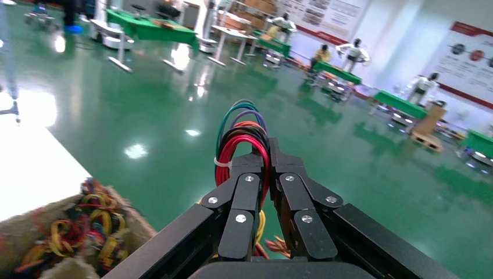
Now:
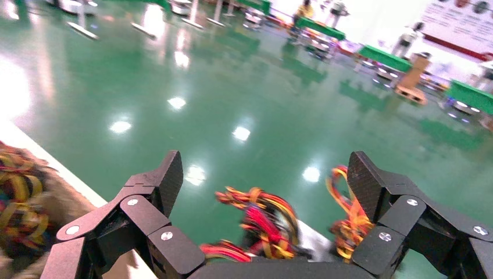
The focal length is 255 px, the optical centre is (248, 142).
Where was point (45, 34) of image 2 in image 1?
[84, 65]
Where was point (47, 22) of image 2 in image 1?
[88, 56]
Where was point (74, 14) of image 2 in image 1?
[114, 49]
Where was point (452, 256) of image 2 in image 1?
on the gripper
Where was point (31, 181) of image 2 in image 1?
[118, 218]
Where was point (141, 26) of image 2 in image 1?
[171, 62]
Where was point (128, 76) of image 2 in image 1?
[156, 108]
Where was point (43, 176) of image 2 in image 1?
[125, 215]
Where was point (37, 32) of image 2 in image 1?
[77, 63]
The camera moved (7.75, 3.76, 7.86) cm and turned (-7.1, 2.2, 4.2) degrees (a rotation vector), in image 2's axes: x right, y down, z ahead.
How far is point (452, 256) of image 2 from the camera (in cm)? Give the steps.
Same point in image 1: it moves with the camera, so can't triangulate
Depth by eye ≈ 8.9 cm
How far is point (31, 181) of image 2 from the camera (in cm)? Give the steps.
Same point in image 1: (118, 218)
Lens distortion: small
With the camera's turn undone = (118, 218) rotated by (7.1, -2.2, -4.2) degrees = (114, 195)
Disparity in x = 114 - 31 = 83 px
Pixels from centre = 114 - 248 = -134 px
Depth = (focal length · move right - pixels from centre · move ahead) / disparity = (255 · 7.75 - (-134) · 7.86) / 83 = (1976.25 - (-1053.24)) / 83 = 3029.49 / 83 = 36.5 cm
